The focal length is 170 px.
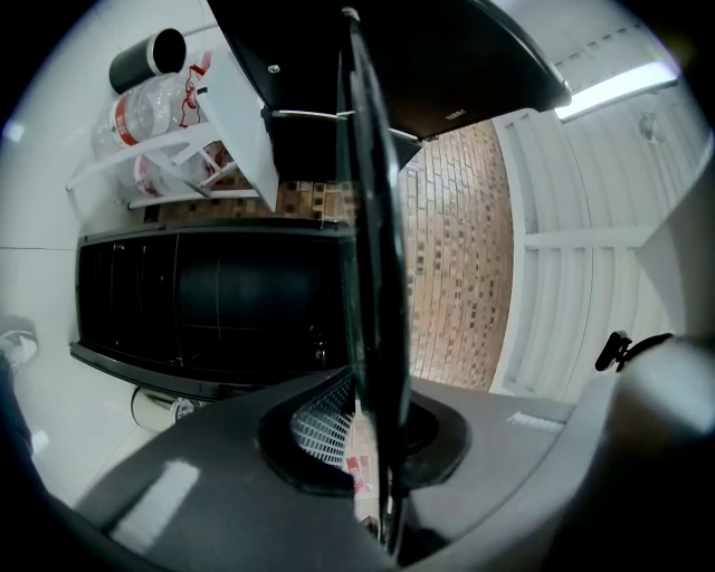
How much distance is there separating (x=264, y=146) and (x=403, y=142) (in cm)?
42.9

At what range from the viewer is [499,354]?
118.2 centimetres

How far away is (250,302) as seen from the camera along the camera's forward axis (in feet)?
1.902

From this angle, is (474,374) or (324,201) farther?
(474,374)

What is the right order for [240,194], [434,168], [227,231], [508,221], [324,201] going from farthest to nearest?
[508,221], [434,168], [324,201], [240,194], [227,231]

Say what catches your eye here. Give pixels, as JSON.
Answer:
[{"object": "shelf", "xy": [374, 280]}]

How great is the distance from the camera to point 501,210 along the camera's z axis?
1.056m

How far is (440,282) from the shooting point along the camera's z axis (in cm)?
92.2

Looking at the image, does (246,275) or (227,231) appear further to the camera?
(246,275)

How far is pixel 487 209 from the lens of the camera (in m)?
1.007

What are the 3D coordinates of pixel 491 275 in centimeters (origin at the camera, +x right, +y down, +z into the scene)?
(97.1, -6.8, 104.8)

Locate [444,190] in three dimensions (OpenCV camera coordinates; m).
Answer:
(0.526, -0.580, 0.891)

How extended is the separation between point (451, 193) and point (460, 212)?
5.26 inches

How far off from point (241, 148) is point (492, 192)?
5.132 ft

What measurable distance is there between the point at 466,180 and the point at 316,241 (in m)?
1.177

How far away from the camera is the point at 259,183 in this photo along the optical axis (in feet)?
1.423

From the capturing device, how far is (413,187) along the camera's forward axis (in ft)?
2.743

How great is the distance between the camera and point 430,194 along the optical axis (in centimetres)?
86.7
